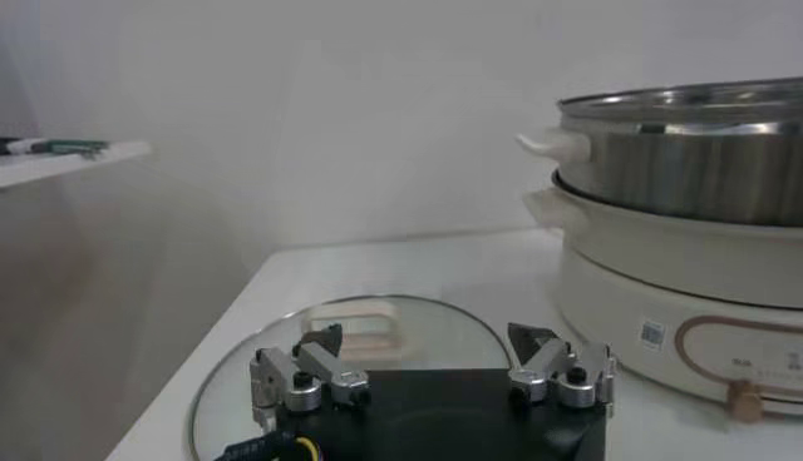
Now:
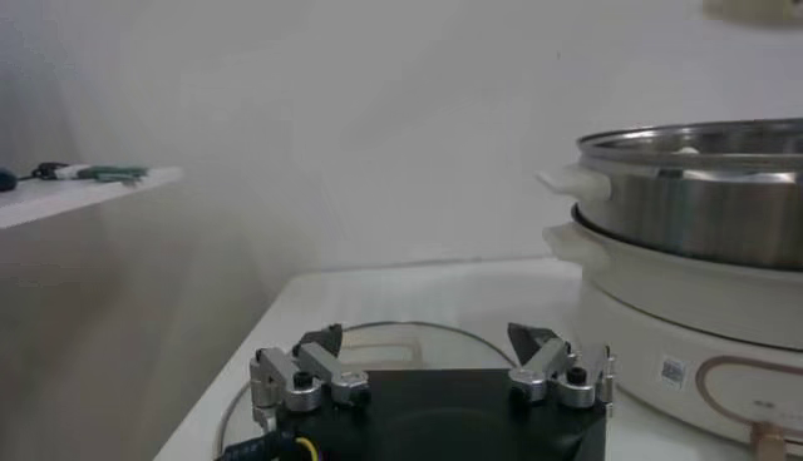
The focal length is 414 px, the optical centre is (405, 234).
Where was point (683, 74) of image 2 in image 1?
[665, 38]
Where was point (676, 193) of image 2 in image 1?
[658, 150]
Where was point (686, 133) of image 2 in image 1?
[668, 96]
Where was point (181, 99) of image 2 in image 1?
[144, 69]
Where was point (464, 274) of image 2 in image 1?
[446, 248]
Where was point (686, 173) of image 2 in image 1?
[668, 128]
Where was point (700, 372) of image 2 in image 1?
[679, 333]
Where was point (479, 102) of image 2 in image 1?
[459, 69]
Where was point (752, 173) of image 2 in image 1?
[733, 125]
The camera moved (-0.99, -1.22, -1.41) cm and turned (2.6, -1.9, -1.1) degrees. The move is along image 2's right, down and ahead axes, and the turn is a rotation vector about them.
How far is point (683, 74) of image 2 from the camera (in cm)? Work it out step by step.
In image 1: (665, 38)
Lens distortion: small
With the camera's turn undone = (665, 38) rotated by (-2.6, 1.9, 1.1) degrees = (683, 62)
Parallax in y = 62 - 74 = -12 px
Pixels from centre = 62 - 234 = -172 px
Depth = (focal length * move down - pixels from centre * move ahead) / parallax = (414 * (-1.22) - (-172) * (-1.41)) / (-12) = (-505.08 - 242.52) / (-12) = -747.6 / (-12) = 62.3 cm
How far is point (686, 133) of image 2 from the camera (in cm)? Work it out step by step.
In image 1: (668, 96)
Lens distortion: small
With the camera's turn undone = (668, 96) rotated by (-2.6, 1.9, 1.1) degrees = (686, 119)
Parallax in y = 119 - 133 = -14 px
Pixels from centre = 119 - 234 = -115 px
Depth = (focal length * move down - pixels from centre * move ahead) / parallax = (414 * (-1.22) - (-115) * (-1.41)) / (-14) = (-505.08 - 162.15) / (-14) = -667.23 / (-14) = 47.7 cm
